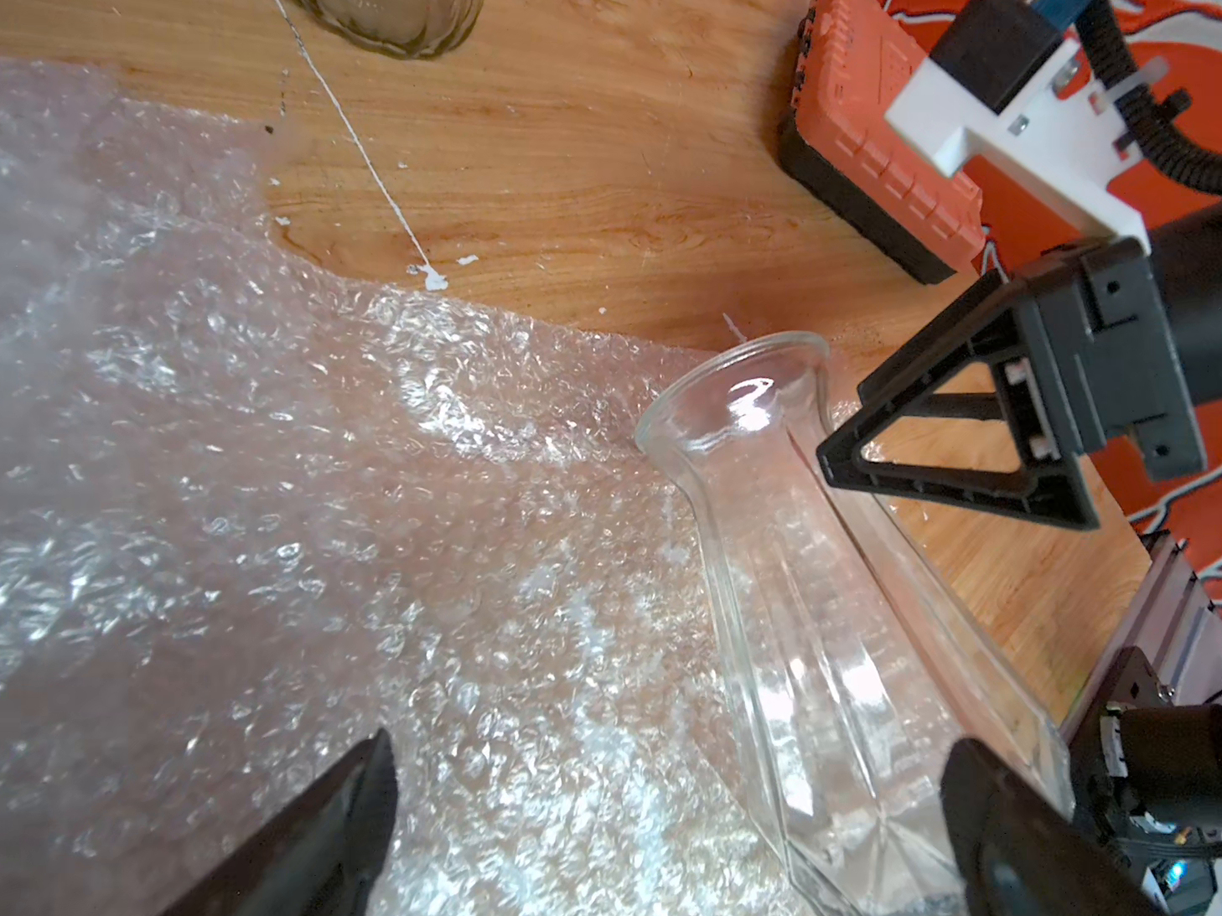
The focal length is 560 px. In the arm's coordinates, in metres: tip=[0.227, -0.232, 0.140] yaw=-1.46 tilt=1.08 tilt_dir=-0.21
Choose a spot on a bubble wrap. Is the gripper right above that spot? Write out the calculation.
Bubble wrap: pixel (259, 508)
Spot straight below the gripper: (488, 782)
Offset right in the picture ≈ -0.085 m
Offset up in the picture ≈ 0.071 m
Picture right, in the arm's axes = (cos(yaw), sin(yaw)) = (cos(-1.46), sin(-1.46)) = (0.111, -0.994)
Picture up, in the arm's axes = (-sin(yaw), cos(yaw)) = (0.994, 0.111)
Move = offset right * picture right + offset up * picture up = -0.085 * (0.111, -0.994) + 0.071 * (0.994, 0.111) = (0.061, 0.092) m
Target = tip + move = (0.227, -0.232) + (0.061, 0.092) = (0.288, -0.140) m
Length of the move = sqrt(0.061^2 + 0.092^2) = 0.110 m
Lined up (within 0.02 m)? 0.110 >= 0.02, so no
